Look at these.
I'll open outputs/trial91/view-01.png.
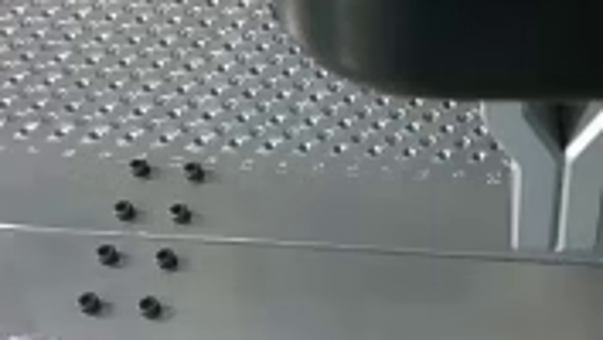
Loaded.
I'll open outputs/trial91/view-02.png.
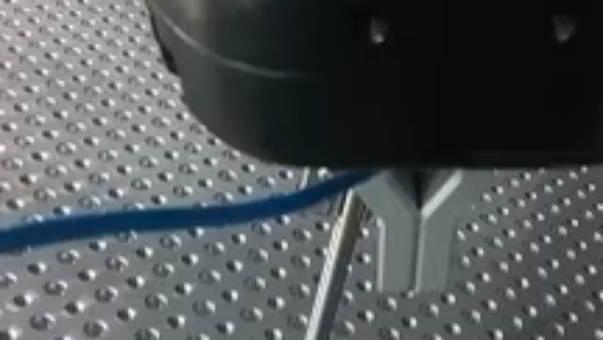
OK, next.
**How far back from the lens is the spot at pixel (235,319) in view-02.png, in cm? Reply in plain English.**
Around 35.2 centimeters.

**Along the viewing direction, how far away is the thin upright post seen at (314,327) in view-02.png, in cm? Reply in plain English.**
That's 27.4 centimeters.

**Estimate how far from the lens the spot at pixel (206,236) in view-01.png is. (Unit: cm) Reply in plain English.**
About 56.5 centimeters.

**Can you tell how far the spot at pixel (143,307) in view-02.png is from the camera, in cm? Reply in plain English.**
34.8 centimeters from the camera.

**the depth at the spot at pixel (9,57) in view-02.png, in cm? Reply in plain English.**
Estimated at 49.5 centimeters.

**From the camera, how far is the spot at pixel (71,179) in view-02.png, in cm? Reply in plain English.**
41.2 centimeters, roughly.

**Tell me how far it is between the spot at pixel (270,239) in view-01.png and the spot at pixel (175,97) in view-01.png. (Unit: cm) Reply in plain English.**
Around 12.7 centimeters.

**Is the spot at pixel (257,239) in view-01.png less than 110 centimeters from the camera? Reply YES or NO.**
YES

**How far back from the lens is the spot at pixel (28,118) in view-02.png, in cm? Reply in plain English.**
That's 45.0 centimeters.

